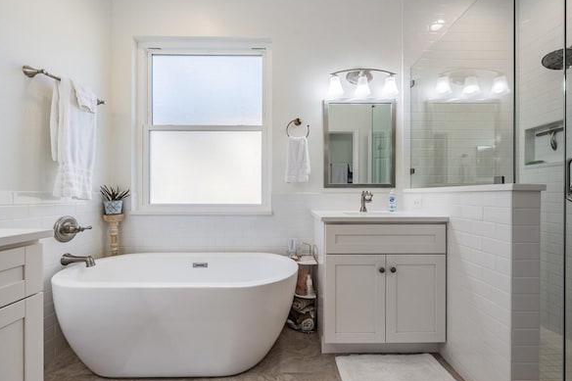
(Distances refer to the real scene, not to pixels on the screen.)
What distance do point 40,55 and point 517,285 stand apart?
2711mm

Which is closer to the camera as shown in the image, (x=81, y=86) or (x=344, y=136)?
(x=81, y=86)

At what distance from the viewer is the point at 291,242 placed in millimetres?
2264

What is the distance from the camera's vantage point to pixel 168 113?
96.8 inches

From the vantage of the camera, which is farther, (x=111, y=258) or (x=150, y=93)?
(x=150, y=93)

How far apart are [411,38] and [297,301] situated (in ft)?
7.27

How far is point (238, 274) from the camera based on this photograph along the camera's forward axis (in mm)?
2194

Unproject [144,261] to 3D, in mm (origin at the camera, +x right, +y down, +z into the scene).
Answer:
(-1036, 517, 2154)

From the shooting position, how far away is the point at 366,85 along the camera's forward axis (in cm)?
232

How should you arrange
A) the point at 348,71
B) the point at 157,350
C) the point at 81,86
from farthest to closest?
the point at 348,71 > the point at 81,86 > the point at 157,350

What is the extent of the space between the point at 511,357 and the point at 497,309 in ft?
0.63

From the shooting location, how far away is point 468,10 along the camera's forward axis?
2080mm

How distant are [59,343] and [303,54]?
2.62 m

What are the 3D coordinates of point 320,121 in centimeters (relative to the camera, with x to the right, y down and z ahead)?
(28, -55, 237)

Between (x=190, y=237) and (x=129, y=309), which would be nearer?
(x=129, y=309)

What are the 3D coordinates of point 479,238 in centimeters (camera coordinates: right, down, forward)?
(98, 24, 148)

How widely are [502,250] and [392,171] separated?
115cm

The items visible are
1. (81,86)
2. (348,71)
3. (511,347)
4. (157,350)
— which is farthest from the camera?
(348,71)

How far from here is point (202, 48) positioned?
2.43m

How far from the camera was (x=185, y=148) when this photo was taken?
96.6 inches

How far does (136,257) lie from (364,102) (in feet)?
6.92

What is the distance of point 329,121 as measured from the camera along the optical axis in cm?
236

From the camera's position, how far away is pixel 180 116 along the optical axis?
246 centimetres
